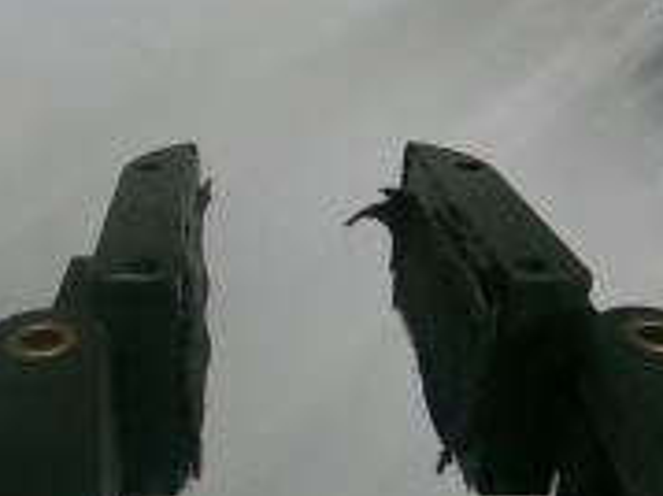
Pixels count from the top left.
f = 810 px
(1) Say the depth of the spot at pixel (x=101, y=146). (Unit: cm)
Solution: Approximately 18.5 cm.
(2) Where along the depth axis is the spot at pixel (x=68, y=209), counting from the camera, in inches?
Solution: Around 6.9 in.
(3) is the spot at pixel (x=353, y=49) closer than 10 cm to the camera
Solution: no
